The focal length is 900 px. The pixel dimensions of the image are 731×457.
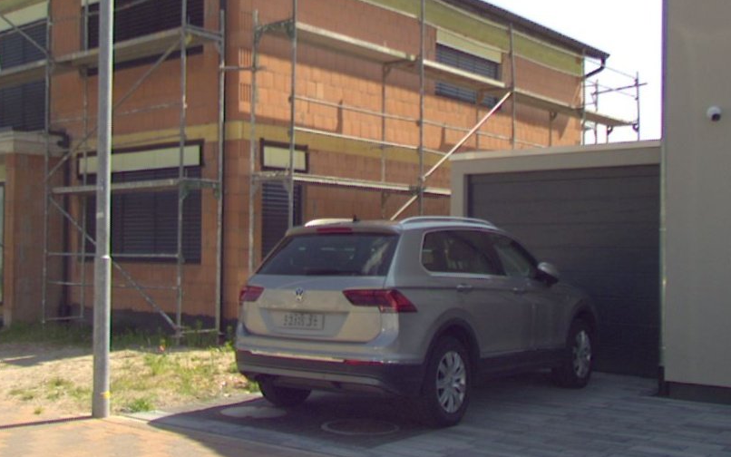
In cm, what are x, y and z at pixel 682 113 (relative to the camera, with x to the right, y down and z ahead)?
(297, -106, 906)

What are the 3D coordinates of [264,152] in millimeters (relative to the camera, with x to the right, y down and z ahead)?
(-1482, -1056, 12962)

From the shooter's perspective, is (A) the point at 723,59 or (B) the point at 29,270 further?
(B) the point at 29,270

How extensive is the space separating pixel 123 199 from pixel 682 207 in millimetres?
8581

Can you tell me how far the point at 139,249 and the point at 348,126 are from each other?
3862mm

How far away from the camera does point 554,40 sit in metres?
19.9

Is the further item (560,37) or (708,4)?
(560,37)

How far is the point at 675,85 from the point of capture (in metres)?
9.13

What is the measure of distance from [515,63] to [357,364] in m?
13.6

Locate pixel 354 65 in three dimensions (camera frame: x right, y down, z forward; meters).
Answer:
(-0.22, -2.56, 14.72)

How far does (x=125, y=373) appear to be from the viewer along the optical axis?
9.66 meters

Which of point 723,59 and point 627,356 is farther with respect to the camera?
point 627,356

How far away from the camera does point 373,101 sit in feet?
49.8

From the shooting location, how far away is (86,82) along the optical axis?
1430cm

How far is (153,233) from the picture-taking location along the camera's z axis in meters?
13.8

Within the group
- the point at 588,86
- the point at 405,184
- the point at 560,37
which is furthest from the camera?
the point at 588,86

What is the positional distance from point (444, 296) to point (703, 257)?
317cm

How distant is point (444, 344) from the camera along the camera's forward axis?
23.4 ft

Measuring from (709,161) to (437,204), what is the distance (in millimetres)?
8010

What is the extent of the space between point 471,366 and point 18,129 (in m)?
11.6

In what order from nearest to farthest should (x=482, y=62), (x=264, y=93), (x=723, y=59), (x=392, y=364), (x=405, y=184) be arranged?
(x=392, y=364) → (x=723, y=59) → (x=264, y=93) → (x=405, y=184) → (x=482, y=62)

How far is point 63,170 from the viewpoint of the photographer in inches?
588

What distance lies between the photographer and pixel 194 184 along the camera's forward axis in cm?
1196
